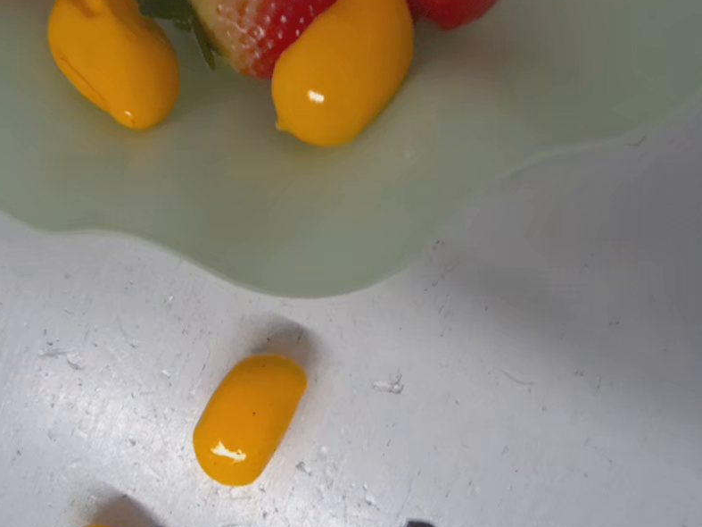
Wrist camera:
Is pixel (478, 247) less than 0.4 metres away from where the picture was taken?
yep

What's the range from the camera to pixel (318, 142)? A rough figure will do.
Around 0.14 metres.

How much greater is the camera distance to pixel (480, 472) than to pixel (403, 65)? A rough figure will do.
Around 0.04 metres deeper.

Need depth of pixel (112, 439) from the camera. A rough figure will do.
It's about 0.18 metres away.

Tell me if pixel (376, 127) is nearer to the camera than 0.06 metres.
nope

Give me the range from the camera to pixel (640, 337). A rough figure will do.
It's roughly 0.18 metres from the lens.

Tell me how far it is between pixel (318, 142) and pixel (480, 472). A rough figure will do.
About 0.10 metres, straight-line.

